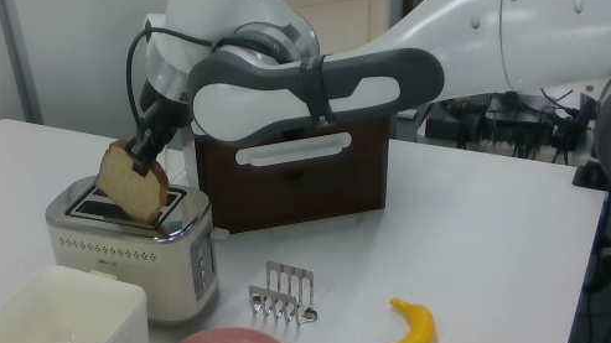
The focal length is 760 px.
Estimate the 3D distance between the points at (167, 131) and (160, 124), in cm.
3.4
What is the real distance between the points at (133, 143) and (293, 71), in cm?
30.3
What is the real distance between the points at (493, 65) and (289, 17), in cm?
23.4
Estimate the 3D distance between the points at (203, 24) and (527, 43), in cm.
32.7
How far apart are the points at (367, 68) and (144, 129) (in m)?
0.356
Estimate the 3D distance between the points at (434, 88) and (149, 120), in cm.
38.4
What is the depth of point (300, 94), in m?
0.718
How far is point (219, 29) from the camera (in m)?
0.811
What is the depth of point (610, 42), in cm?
61.6
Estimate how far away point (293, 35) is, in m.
0.801
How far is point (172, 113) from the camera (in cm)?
92.2
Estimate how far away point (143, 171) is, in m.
1.050
